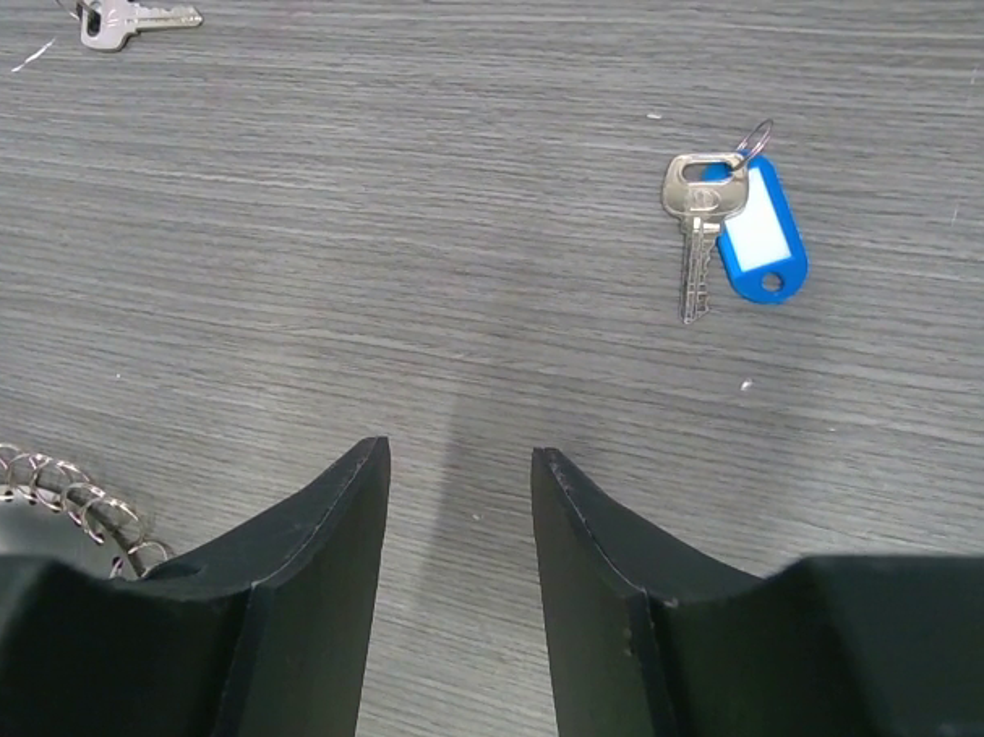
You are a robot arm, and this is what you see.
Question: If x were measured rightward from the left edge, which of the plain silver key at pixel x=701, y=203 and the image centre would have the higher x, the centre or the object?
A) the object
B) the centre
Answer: A

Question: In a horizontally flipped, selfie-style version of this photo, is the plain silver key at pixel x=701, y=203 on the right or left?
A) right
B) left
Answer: B

